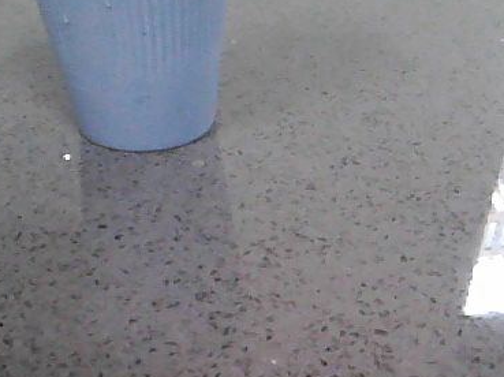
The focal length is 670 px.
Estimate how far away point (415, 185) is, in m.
0.245
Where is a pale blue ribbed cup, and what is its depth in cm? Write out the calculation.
Pixel: (133, 38)
Edges: (55, 50), (220, 50)
Size in pixels = 220 - 55 = 165 px
Real size ≈ 6.1 cm
Depth = focal length × real size / size in pixels = 670 × 6.1 / 165 = 24.8 cm
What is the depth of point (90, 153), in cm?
26.0
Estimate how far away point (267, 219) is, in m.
0.226
